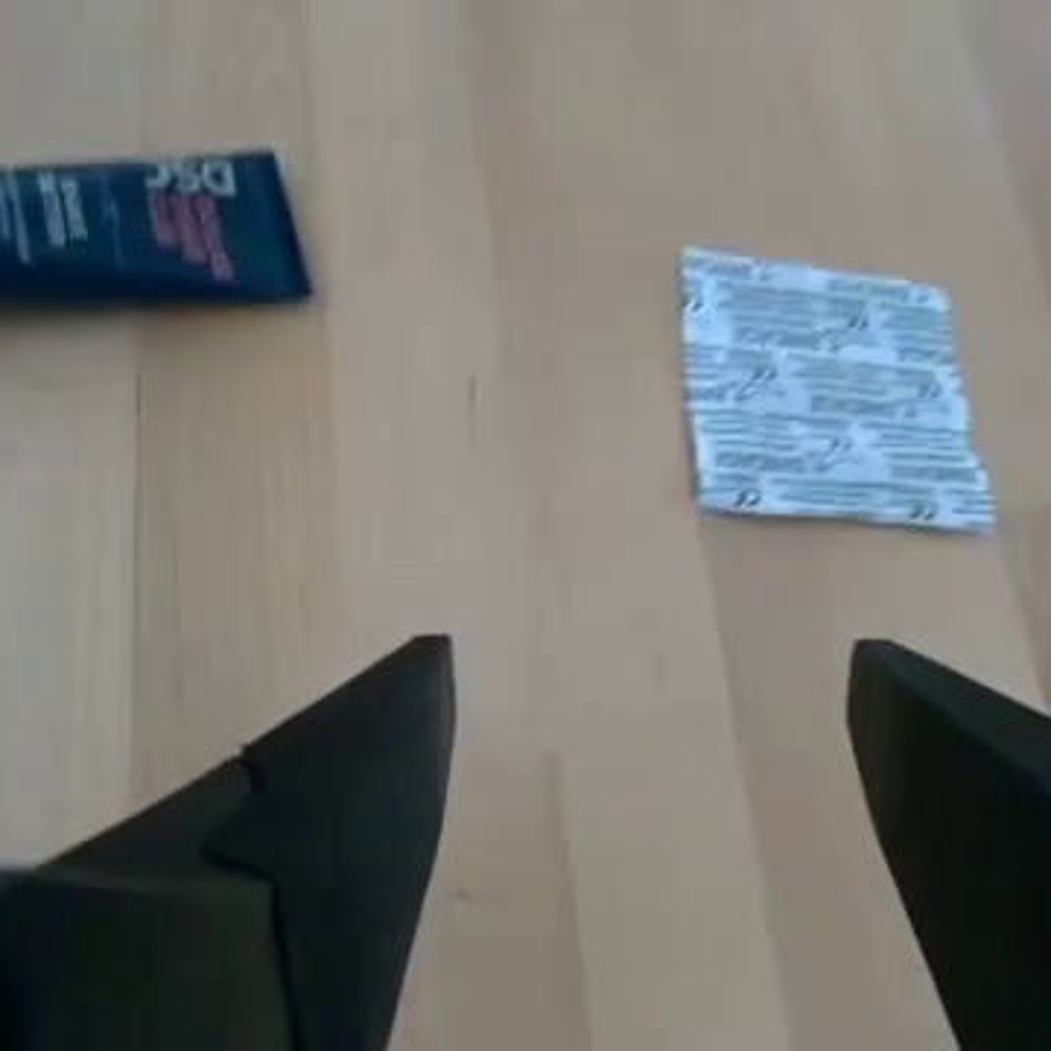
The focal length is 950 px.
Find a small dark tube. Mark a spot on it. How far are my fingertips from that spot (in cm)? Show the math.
Where the fingertips would meet: pixel (665, 682), depth ~ 10.9 cm
Small dark tube: pixel (126, 232), depth ~ 22.7 cm
Forward = object depth - fingertip depth = 22.7 - 10.9 = 11.8 cm
Right of the fingertips ~ -11.8 cm
Down from the fingertips ~ -8.8 cm
Total distance = sqrt(forward**2 + right**2 + down**2) = sqrt(11.8**2 + (-11.8)**2 + (-8.8)**2) = 18.9 cm
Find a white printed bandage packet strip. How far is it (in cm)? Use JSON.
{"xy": [827, 395], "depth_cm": 27.9}
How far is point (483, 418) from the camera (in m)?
0.251
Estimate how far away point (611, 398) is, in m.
0.262
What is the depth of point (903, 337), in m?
0.293
